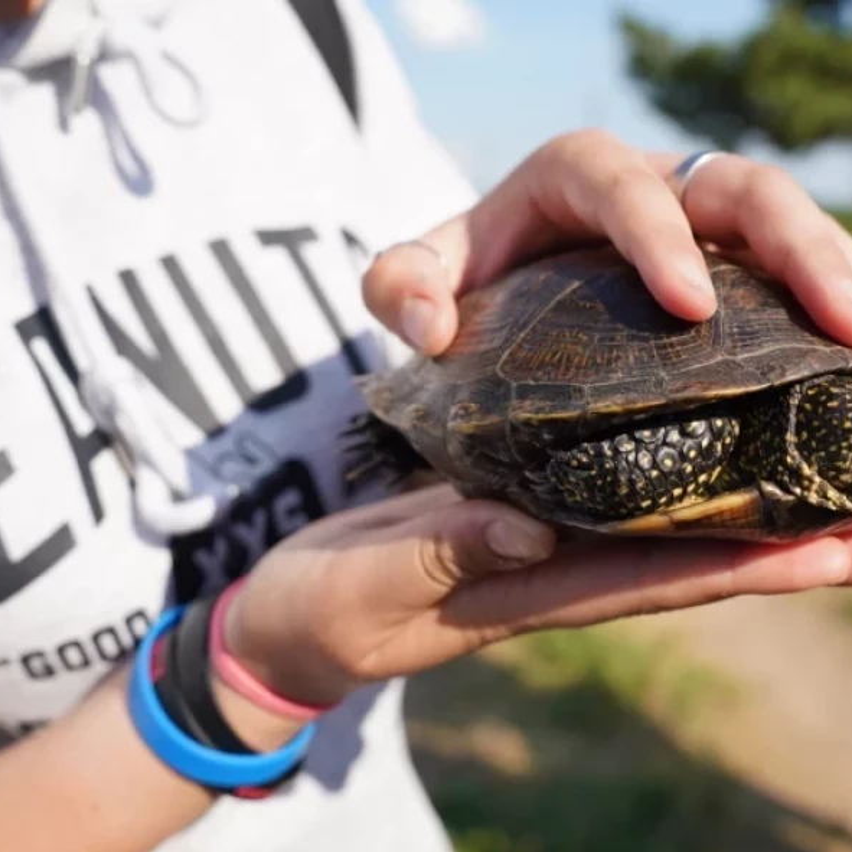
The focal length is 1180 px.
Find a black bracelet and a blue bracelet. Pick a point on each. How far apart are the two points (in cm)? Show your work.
Black bracelet: at (198, 695), depth ≈ 28.2 cm
Blue bracelet: at (191, 748), depth ≈ 28.0 cm
Gap across the image ≈ 1.2 cm
Depth gap = 28.2 - 28.0 = 0.2 cm
Distance = sqrt(gap across the image^2 + depth gap^2) = sqrt(1.2^2 + 0.2^2) = 1.2 cm
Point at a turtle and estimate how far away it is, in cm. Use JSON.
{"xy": [656, 410], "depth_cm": 30.6}
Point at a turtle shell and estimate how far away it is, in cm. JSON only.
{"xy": [594, 364], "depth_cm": 31.9}
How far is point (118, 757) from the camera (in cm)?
27.9
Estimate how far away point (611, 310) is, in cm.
32.6
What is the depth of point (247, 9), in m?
0.345
